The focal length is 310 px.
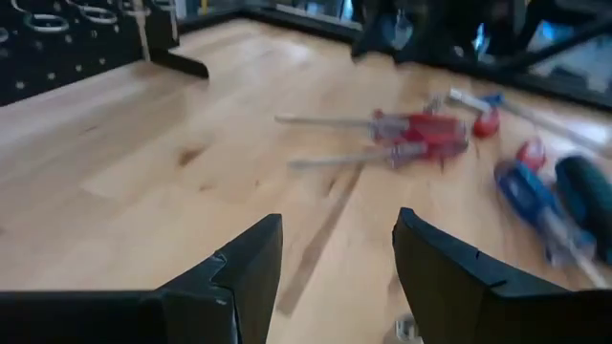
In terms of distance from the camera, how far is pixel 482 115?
388 millimetres

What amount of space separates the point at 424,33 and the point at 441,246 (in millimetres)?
252

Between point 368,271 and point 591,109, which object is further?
point 591,109

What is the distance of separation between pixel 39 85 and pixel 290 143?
223 millimetres

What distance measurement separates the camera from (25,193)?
8.20 inches

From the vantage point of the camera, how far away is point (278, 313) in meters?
0.170

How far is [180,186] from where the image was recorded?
23.4 centimetres

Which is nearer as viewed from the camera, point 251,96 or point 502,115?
point 251,96

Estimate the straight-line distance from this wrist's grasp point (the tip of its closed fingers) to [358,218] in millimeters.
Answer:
130

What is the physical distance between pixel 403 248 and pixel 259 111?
279 millimetres

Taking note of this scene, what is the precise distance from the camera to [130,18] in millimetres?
292

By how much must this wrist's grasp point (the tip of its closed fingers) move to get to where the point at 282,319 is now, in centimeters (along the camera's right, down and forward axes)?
(-2.4, 5.9, 5.8)

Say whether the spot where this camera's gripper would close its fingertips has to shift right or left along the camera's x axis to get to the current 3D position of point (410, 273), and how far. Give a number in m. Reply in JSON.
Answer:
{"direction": "right", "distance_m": 0.018}

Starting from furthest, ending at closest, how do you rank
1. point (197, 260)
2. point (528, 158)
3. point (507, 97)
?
point (507, 97) > point (528, 158) > point (197, 260)

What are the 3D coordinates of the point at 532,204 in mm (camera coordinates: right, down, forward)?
(180, 23, 247)

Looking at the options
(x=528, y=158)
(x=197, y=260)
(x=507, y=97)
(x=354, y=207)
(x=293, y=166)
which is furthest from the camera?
(x=507, y=97)

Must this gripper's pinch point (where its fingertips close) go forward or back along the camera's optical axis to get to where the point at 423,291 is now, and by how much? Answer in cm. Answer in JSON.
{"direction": "back", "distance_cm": 3.0}

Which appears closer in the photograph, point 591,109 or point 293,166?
point 293,166

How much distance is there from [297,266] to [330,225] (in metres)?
0.043

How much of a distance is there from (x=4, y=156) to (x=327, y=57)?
423 millimetres

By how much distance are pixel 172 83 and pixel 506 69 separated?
0.523 metres

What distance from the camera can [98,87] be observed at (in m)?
0.332

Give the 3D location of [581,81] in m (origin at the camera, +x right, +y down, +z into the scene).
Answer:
(0.494, -0.169, 0.554)

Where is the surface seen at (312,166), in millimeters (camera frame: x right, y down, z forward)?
(3, -7, 277)

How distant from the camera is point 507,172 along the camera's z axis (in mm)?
278

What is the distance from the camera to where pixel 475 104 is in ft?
1.403

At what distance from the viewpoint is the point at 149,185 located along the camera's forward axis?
0.231 metres
